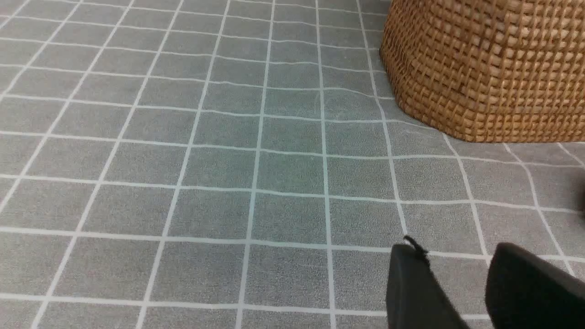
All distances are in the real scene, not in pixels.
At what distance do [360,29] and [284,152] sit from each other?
0.727ft

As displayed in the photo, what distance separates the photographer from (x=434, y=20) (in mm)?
296

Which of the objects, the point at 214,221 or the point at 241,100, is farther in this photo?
the point at 241,100

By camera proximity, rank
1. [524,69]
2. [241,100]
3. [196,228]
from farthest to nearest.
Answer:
[241,100] → [524,69] → [196,228]

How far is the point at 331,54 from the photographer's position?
0.402 meters

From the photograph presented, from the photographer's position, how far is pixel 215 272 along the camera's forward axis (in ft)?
0.726

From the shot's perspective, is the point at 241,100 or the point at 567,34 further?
the point at 241,100

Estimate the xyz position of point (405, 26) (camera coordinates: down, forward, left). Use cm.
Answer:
(-11.9, 34.3, -9.1)

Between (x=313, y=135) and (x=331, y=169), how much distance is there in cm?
3.7

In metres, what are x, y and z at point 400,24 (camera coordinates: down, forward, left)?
(-0.125, 0.356, -0.090)

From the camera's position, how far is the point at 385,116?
33.7cm

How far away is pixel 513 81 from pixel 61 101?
0.325m

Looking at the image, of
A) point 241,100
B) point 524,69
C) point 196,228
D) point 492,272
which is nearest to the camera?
point 492,272

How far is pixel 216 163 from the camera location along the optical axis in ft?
0.916

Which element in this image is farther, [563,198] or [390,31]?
[390,31]

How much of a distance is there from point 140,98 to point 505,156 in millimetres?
283

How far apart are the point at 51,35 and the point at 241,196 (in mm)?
257

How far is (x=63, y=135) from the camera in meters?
0.284

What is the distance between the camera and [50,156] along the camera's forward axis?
26.8 centimetres

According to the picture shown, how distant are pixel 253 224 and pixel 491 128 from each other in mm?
195

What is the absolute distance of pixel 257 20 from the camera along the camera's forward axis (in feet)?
1.436

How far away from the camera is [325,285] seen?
223mm

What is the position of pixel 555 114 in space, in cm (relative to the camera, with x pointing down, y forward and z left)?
(-4.2, 30.9, -19.3)
